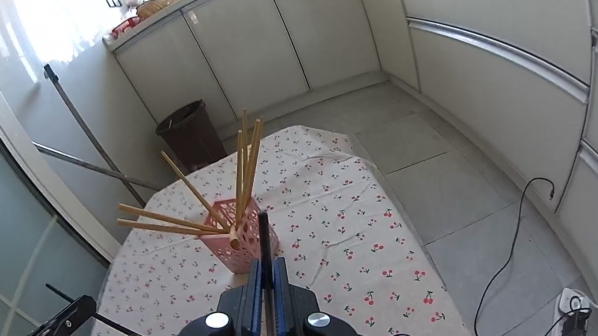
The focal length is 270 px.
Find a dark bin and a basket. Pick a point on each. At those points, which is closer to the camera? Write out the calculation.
Dark bin: pixel (188, 132), depth ≈ 108.6 cm
Basket: pixel (237, 261), depth ≈ 39.4 cm
Comparison: 39.4 < 108.6
Closer: basket
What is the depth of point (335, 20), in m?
1.049
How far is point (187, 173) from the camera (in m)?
1.182
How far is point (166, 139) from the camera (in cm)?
113.5
